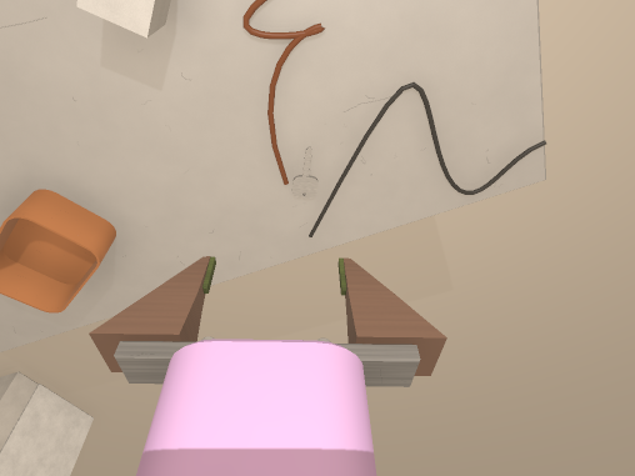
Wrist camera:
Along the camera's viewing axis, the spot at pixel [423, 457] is 244.4 cm out.
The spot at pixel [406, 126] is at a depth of 32.7 cm.
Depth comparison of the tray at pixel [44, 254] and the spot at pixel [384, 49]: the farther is the tray at pixel [44, 254].
